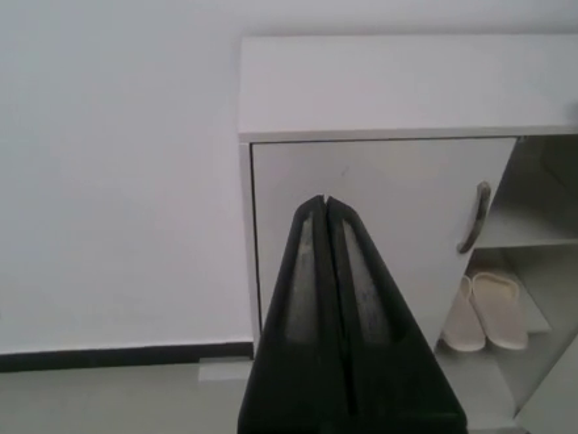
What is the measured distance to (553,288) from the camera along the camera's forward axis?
67.7 cm

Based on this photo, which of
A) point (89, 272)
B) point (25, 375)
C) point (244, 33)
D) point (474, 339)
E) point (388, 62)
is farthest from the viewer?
point (25, 375)

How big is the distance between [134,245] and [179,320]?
0.220m

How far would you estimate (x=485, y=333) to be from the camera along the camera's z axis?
663 mm

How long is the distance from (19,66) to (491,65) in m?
0.565

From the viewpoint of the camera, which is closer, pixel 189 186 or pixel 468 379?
pixel 189 186

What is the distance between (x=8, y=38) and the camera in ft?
1.742

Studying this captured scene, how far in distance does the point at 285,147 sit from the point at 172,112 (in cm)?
32.3

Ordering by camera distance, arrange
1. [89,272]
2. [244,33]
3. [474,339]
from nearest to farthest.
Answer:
1. [244,33]
2. [474,339]
3. [89,272]

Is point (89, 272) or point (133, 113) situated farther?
point (89, 272)

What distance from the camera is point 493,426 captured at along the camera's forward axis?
2.494ft

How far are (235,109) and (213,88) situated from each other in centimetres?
4.1

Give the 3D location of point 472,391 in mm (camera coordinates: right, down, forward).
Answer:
(347, 330, 809)

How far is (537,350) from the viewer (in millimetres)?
713

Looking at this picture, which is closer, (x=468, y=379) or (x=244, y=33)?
(x=244, y=33)

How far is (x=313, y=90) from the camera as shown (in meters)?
0.400

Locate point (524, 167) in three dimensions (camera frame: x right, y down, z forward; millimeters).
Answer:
(373, -78, 685)

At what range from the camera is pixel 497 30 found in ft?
1.889

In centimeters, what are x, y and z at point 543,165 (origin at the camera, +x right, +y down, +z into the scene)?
(40.6, -8.3, 69.1)

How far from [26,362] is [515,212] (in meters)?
0.995

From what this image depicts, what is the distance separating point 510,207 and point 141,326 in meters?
0.724

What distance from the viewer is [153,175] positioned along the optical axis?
2.187 feet

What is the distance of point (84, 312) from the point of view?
0.855 m
